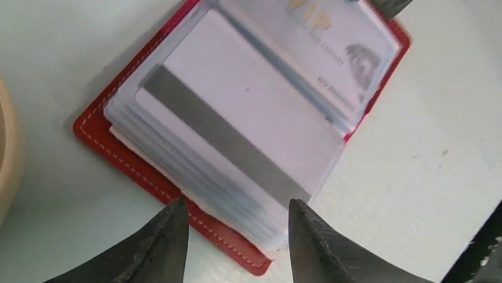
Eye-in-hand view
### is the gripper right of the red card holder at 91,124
Yes

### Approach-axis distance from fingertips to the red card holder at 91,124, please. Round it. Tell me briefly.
The approach-axis offset between the TCP and the red card holder at 91,124 is 0.03 meters.

